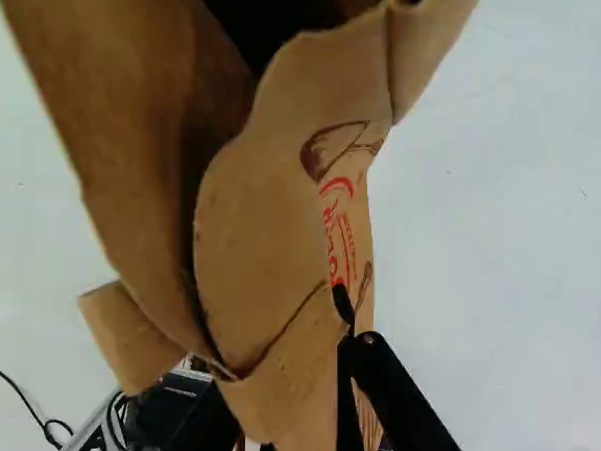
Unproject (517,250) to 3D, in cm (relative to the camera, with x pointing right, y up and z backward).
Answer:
(65.3, -7.4, -71.3)

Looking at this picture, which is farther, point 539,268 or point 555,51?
point 539,268

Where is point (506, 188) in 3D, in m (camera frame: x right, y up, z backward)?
(0.586, 0.106, -0.681)

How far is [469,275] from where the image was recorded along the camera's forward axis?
0.732 m

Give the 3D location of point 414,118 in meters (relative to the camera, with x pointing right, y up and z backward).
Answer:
(0.304, 0.286, -0.661)

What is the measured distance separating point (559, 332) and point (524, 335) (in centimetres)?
12.9

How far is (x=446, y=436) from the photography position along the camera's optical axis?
3.07 inches

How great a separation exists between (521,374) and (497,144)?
78.7 cm

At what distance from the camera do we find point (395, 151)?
0.680 metres

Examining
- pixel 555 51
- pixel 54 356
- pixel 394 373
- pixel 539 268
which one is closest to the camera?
pixel 394 373

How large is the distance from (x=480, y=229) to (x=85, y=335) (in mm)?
1270

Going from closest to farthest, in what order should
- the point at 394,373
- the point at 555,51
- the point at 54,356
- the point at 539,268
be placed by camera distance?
the point at 394,373 → the point at 555,51 → the point at 539,268 → the point at 54,356

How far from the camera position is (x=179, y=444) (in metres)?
0.083

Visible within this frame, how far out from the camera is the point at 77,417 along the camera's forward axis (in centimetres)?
86.2

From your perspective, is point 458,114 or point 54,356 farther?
point 54,356

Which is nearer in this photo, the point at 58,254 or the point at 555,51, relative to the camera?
the point at 555,51

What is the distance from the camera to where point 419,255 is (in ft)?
2.382

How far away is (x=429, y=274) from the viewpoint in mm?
736

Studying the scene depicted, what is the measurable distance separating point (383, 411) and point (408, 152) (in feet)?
2.270

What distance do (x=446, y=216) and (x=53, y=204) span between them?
116.8 cm

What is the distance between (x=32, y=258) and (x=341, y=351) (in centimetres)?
107.8

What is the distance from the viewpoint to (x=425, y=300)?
29.63 inches

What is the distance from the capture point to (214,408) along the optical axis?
0.094 metres
